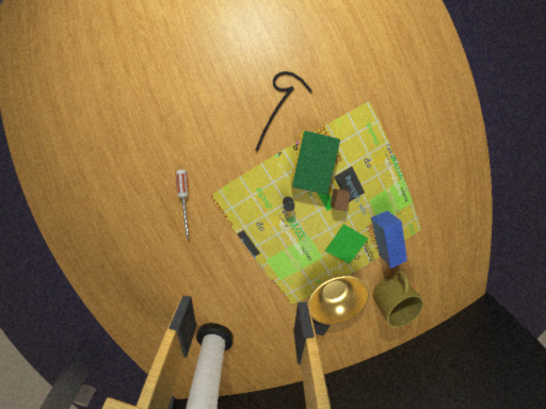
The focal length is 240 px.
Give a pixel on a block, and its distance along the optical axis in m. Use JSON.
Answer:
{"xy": [339, 199], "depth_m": 0.403}

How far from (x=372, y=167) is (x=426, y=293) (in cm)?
38.2

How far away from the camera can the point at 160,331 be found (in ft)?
1.73

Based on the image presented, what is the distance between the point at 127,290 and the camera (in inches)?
19.14

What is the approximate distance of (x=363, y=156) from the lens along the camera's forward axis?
41.2cm

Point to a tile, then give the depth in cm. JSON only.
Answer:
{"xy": [346, 244], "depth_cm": 45.9}

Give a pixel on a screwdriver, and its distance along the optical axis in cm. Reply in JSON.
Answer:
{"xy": [182, 193], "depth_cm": 40.4}

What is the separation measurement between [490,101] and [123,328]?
6.740 ft

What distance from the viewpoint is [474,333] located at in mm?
459

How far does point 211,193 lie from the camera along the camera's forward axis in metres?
0.43

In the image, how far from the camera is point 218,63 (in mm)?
359

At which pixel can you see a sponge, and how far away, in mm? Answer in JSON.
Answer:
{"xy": [315, 162], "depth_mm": 381}

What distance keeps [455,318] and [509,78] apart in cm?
162.8

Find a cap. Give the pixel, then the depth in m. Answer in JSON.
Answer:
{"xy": [288, 203], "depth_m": 0.404}

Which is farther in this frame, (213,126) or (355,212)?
(355,212)

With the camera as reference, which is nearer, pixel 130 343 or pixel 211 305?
pixel 211 305

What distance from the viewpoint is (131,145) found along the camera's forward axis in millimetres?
393

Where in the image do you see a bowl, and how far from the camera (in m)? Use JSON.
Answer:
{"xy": [338, 299], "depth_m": 0.497}

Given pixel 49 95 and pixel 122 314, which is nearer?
pixel 49 95

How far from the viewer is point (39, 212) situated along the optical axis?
422 millimetres

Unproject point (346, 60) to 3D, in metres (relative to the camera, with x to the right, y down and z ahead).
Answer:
(0.128, -0.253, 0.362)

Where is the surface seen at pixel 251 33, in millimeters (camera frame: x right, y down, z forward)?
(-37, -293, 345)

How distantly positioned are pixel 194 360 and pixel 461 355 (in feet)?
2.43
